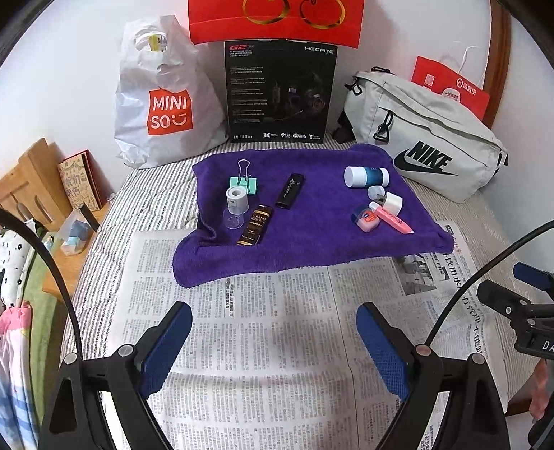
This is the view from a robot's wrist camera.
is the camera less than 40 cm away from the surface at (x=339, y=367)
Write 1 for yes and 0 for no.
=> 1
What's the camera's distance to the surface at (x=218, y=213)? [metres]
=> 0.303 m
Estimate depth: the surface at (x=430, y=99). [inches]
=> 12.3 in
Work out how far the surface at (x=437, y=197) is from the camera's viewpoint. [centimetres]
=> 37.8 cm
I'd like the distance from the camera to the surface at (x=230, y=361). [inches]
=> 7.1 in
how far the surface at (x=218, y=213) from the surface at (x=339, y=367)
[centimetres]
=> 24.6 cm
